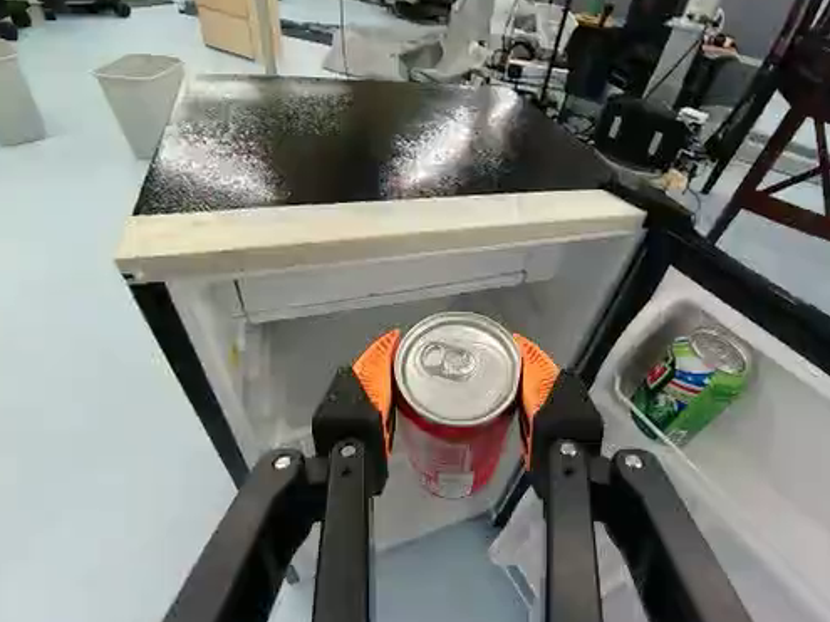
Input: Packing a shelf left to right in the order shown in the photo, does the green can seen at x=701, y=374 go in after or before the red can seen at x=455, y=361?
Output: after
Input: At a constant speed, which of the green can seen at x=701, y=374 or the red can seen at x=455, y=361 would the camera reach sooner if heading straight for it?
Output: the red can
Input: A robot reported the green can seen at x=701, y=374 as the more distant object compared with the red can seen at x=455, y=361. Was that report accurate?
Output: yes
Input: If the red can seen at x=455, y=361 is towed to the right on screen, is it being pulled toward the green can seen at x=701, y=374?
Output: yes
